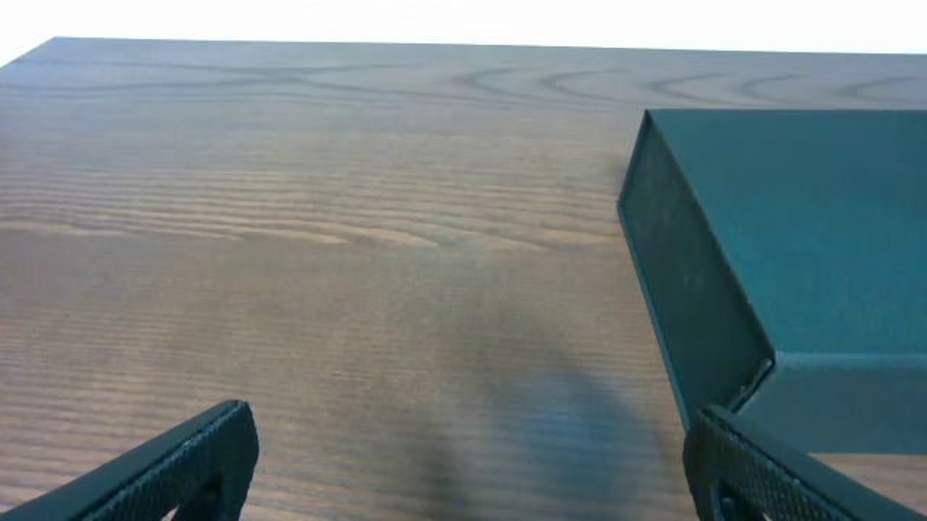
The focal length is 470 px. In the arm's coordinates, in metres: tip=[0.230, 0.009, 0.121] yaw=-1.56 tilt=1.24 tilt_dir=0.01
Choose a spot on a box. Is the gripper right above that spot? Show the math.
Box: at (774, 200)
Where the gripper would land: below the image
Gap right in the image ≈ 0.148 m
Gap up in the image ≈ 0.135 m
Image right, in the arm's axes = (cos(yaw), sin(yaw)) = (cos(-1.56), sin(-1.56)) = (0.011, -1.000)
Image up, in the arm's axes = (-sin(yaw), cos(yaw)) = (1.000, 0.011)
Move = gap right × image right + gap up × image up = 0.148 × (0.011, -1.000) + 0.135 × (1.000, 0.011) = (0.137, -0.147) m
Goal = tip + move = (0.230, 0.009) + (0.137, -0.147) = (0.367, -0.138) m
Distance to move = √(0.137² + (-0.147)²) = 0.201 m
Lined up (within 0.02 m)? 0.201 ≥ 0.02, so no
